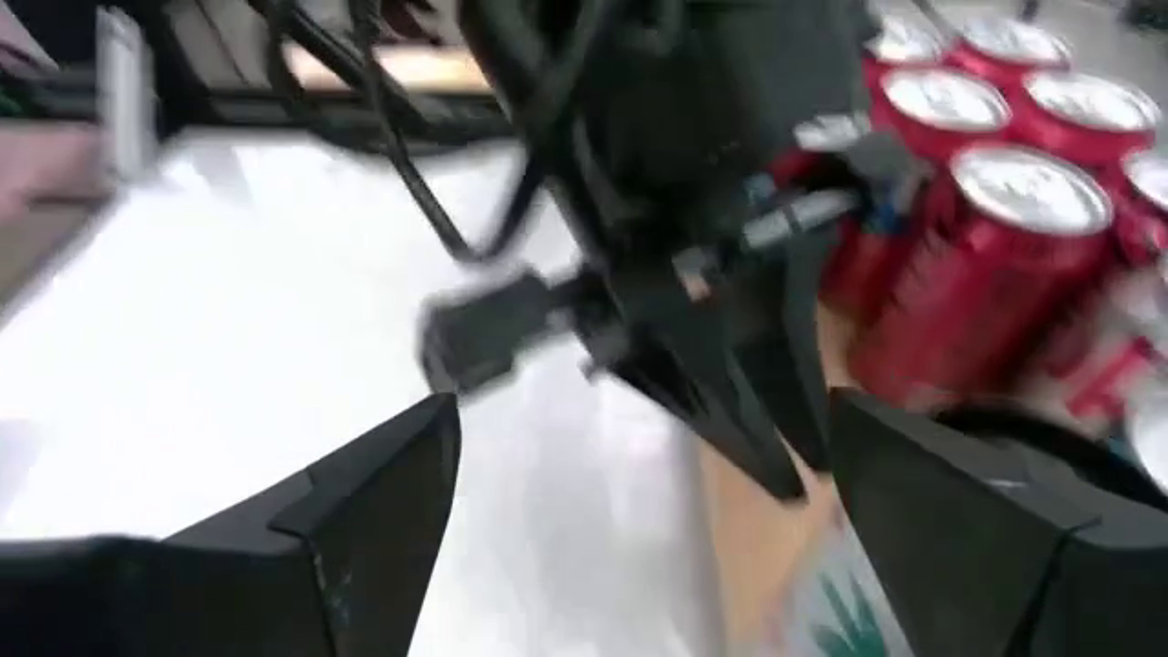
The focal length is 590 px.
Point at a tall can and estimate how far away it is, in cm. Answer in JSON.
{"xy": [1011, 247], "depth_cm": 21.8}
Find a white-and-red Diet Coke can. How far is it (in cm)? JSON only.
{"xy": [1101, 364], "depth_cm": 20.7}
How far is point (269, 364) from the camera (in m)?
0.386
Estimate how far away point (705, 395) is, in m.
0.175
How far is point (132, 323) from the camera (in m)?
0.410
